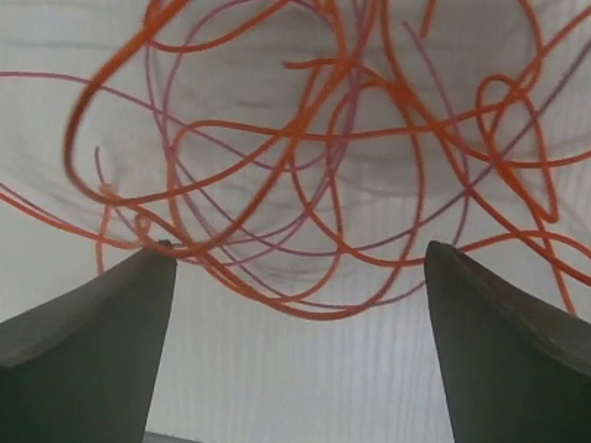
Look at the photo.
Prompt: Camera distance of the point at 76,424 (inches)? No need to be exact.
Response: Roughly 4 in.

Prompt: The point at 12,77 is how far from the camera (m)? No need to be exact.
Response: Roughly 0.20 m.

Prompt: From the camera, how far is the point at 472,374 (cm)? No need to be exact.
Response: Roughly 11 cm.

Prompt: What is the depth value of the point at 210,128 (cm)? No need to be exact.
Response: Roughly 19 cm.

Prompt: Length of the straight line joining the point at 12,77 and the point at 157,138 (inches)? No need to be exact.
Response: Roughly 2 in.

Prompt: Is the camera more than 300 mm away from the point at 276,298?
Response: No.

